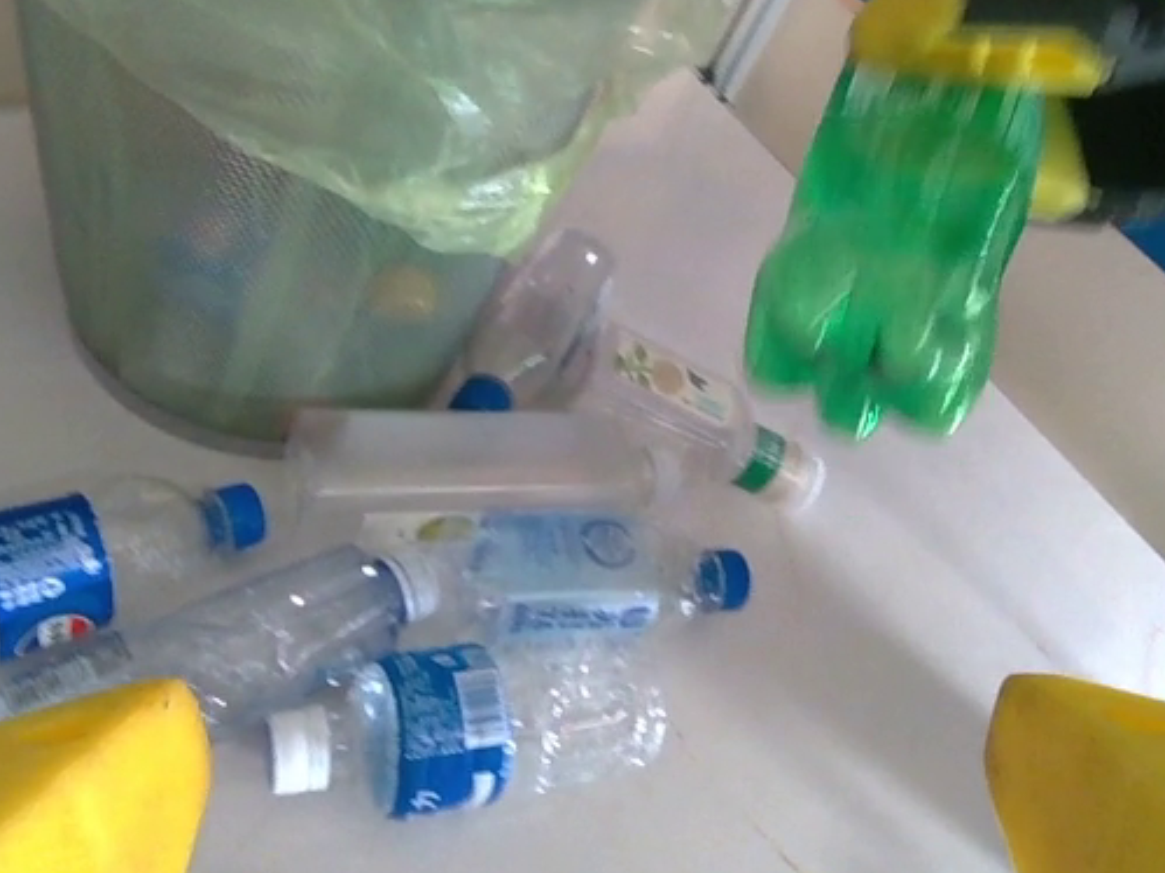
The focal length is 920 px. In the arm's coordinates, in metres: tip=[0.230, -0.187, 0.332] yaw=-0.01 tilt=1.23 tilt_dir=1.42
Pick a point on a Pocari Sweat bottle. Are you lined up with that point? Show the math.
Pocari Sweat bottle: pixel (468, 724)
Going straight down, the gripper lands: below the image
Error right in the image ≈ 0.049 m
Error up in the image ≈ 0.107 m
Image right, in the arm's axes = (cos(yaw), sin(yaw)) = (cos(-0.01), sin(-0.01)) = (1.000, -0.010)
Image up, in the arm's axes = (-sin(yaw), cos(yaw)) = (0.010, 1.000)
Move = error right × image right + error up × image up = 0.049 × (1.000, -0.010) + 0.107 × (0.010, 1.000) = (0.050, 0.107) m
Target = tip + move = (0.230, -0.187) + (0.050, 0.107) = (0.280, -0.080) m
Distance to move = √(0.050² + 0.107²) = 0.118 m
Lined up (within 0.02 m)? 0.118 ≥ 0.02, so no
